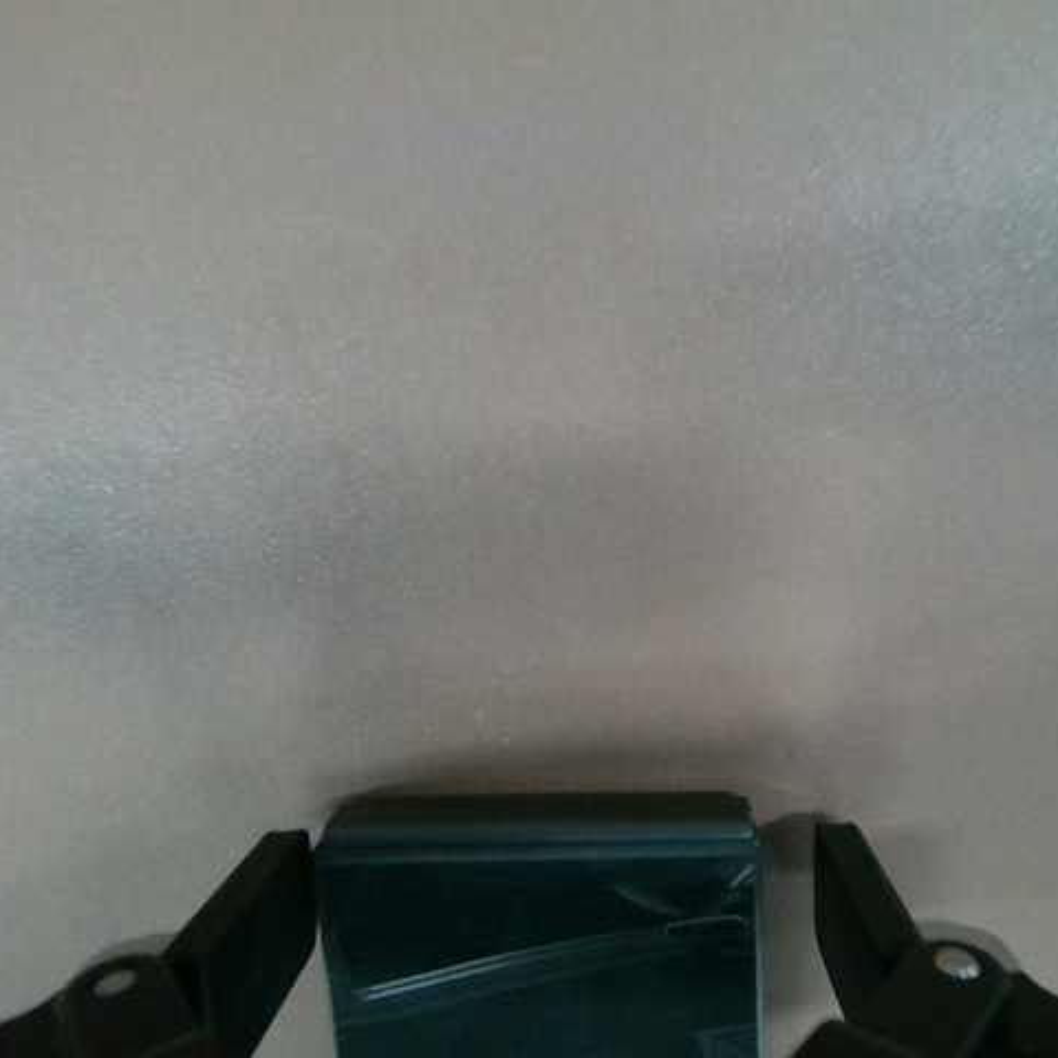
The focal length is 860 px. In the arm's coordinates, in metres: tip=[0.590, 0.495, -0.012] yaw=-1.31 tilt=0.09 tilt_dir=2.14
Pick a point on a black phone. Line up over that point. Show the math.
Black phone: at (538, 926)
Spot straight below the gripper: (564, 842)
Error right in the picture ≈ 0.001 m
Error up in the picture ≈ 0.002 m
Picture right, in the arm's axes = (cos(yaw), sin(yaw)) = (cos(-1.31), sin(-1.31)) = (0.258, -0.966)
Picture up, in the arm's axes = (-sin(yaw), cos(yaw)) = (0.966, 0.258)
Move = error right × picture right + error up × picture up = 0.001 × (0.258, -0.966) + 0.002 × (0.966, 0.258) = (0.002, 0.000) m
Goal = tip + move = (0.590, 0.495) + (0.002, 0.000) = (0.592, 0.495) m
Length of the move = √(0.002² + 0.000²) = 0.002 m
Lined up already (within 0.02 m)? 0.002 < 0.02, so yes
